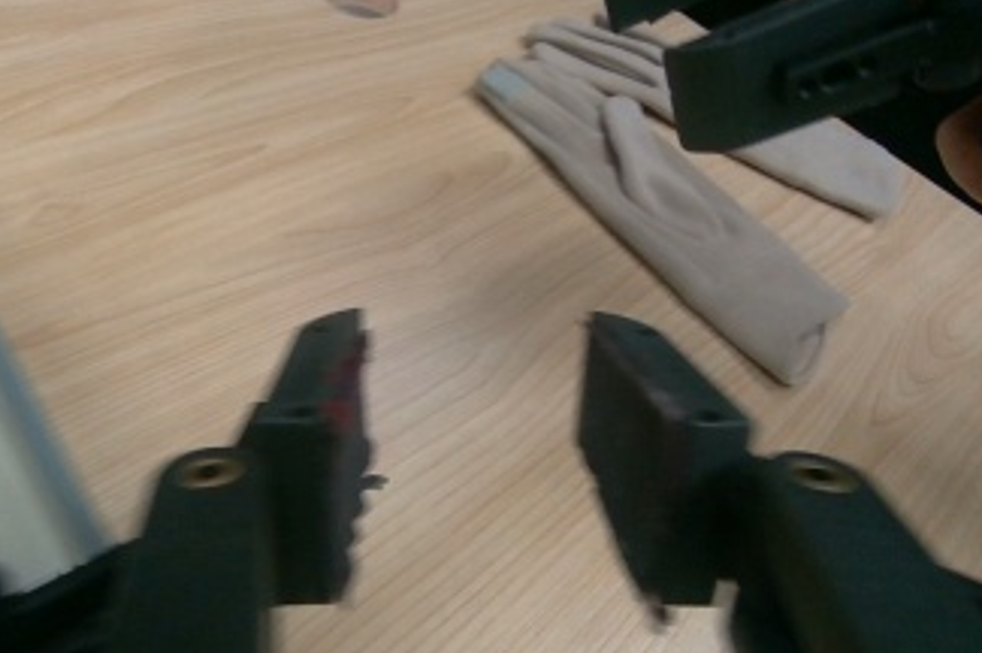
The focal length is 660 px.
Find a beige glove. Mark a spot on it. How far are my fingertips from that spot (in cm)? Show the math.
Where the fingertips would meet: pixel (470, 388), depth: about 11.4 cm
Beige glove: pixel (732, 270), depth: about 32.3 cm
Forward = object depth - fingertip depth = 32.3 - 11.4 = 20.9 cm
Right of the fingertips: about 14.8 cm
Down from the fingertips: about -4.4 cm
Distance = sqrt(forward^2 + right^2 + down^2) = sqrt(20.9^2 + 14.8^2 + (-4.4)^2) = 26.0 cm
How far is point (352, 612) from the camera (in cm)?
20.5
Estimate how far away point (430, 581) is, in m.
0.22
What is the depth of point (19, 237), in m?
0.26
